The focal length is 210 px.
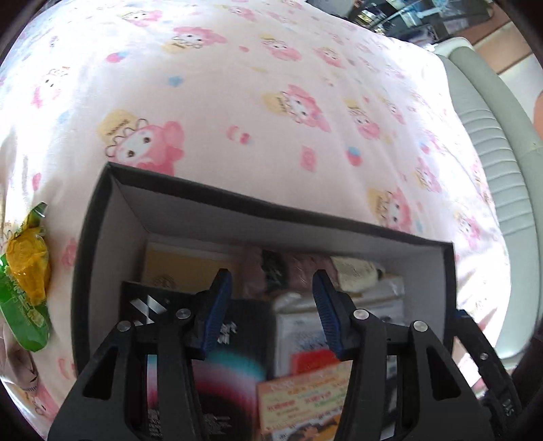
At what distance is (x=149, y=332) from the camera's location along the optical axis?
0.214ft

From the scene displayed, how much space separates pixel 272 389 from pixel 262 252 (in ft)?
0.36

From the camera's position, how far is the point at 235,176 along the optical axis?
0.19 metres

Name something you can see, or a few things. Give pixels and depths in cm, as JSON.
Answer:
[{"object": "black carton", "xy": [149, 302], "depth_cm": 10.9}, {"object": "open box", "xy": [102, 217], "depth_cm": 7.1}, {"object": "pink cartoon-print blanket", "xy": [272, 102], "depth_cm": 23.4}]

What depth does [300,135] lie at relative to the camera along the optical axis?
23.8cm

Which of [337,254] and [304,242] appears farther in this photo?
[337,254]

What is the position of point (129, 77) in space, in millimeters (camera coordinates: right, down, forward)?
(-165, -170, 159)

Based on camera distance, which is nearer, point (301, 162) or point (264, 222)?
point (264, 222)

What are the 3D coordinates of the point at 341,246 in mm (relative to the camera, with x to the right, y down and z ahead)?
(55, 19, 151)

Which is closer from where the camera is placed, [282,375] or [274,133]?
[282,375]

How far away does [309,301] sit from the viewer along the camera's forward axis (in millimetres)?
160

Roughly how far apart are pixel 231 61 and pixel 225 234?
24.9 centimetres

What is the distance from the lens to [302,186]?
0.22 metres

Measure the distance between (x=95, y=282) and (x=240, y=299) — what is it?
0.09 metres

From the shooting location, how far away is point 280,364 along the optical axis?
12.9 cm

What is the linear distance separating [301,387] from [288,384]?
13mm

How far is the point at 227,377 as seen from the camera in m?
0.11

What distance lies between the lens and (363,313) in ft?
0.24
